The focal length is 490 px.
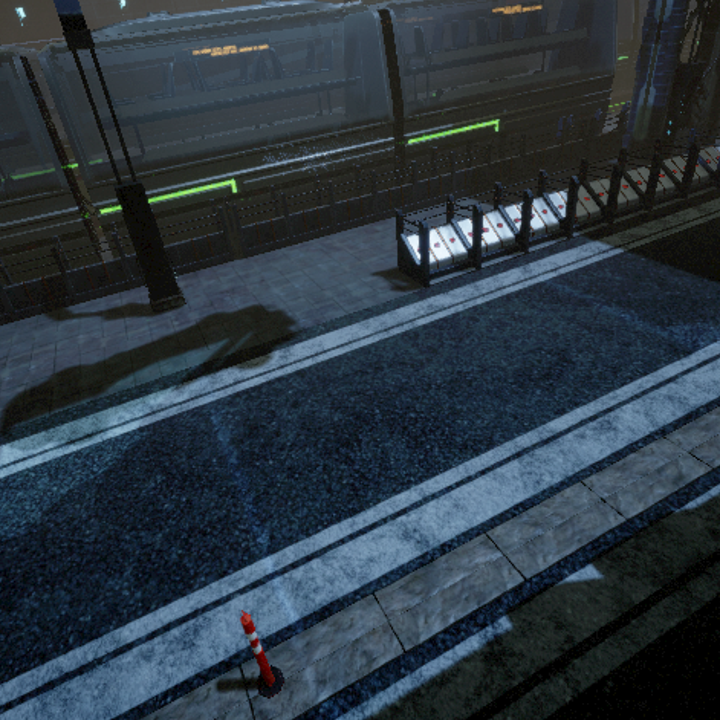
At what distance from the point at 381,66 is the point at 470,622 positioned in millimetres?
12806

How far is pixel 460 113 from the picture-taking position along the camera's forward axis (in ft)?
45.6

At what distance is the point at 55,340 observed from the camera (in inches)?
356

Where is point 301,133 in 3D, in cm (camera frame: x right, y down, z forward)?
(-181, -701, 1458)

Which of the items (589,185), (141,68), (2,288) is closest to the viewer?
(2,288)

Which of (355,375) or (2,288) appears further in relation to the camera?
(2,288)

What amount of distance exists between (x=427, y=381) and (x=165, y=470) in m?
3.65

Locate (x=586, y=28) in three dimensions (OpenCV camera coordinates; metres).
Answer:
(6.96, -10.28, 14.82)

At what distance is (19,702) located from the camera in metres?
4.08

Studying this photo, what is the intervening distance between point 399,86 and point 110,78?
81.4 feet

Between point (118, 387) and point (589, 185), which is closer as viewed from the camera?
point (118, 387)

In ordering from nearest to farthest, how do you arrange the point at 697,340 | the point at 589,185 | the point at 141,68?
the point at 697,340, the point at 589,185, the point at 141,68

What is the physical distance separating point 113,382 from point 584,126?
1442 centimetres

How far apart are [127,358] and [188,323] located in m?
1.31

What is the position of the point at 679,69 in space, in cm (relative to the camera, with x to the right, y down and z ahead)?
(860, -789, 1317)

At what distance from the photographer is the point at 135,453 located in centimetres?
634

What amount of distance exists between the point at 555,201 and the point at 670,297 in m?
3.62

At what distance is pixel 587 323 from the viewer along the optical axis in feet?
25.8

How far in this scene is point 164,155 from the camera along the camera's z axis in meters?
11.1

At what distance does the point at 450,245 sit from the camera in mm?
9750

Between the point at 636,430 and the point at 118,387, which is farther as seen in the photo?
the point at 118,387

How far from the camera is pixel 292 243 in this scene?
467 inches

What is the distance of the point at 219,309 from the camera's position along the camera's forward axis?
943cm
